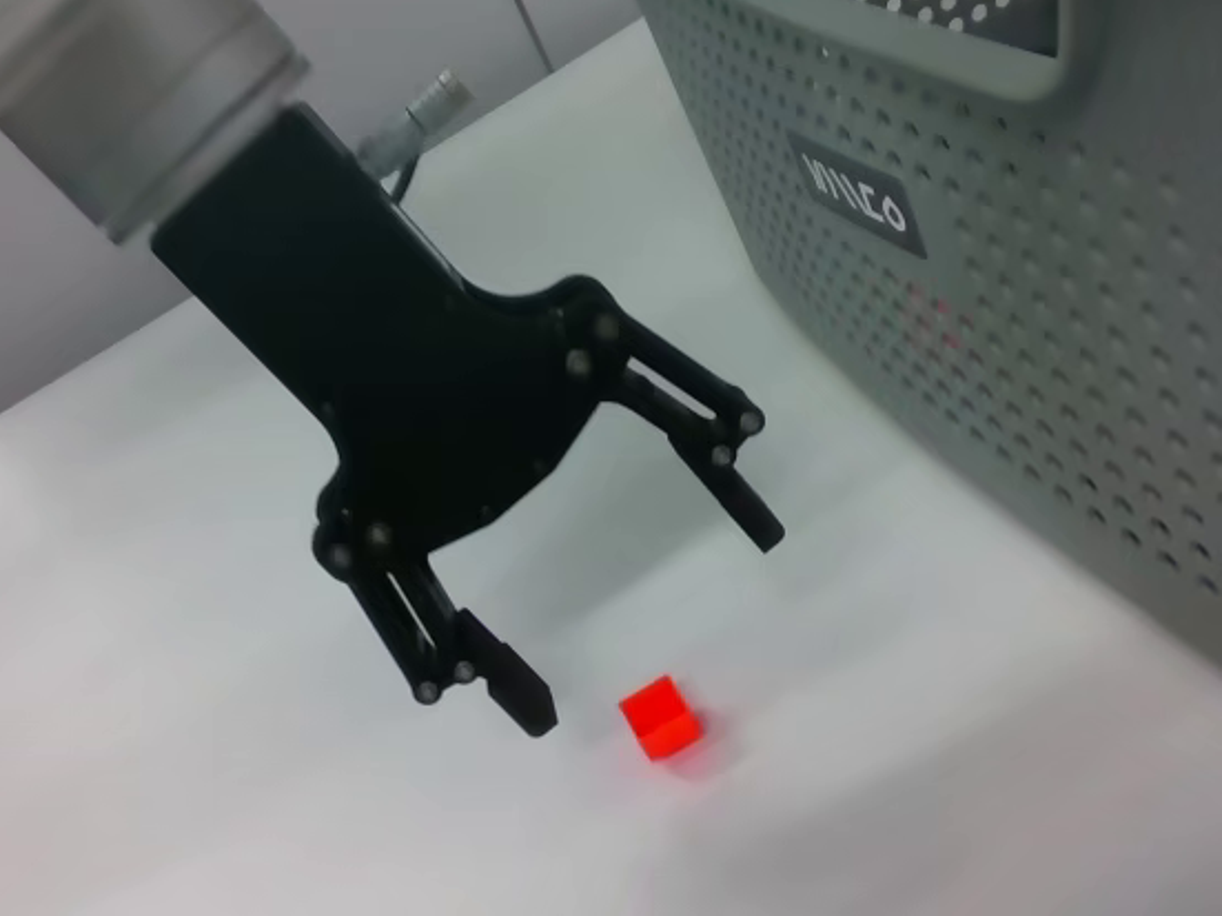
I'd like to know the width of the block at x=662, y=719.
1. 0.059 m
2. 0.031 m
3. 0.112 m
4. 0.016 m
4
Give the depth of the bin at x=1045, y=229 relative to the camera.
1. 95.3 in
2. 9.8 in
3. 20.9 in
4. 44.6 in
2
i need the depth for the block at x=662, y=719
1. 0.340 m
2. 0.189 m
1
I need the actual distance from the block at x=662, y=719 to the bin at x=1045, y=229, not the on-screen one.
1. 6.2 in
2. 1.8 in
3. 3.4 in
1
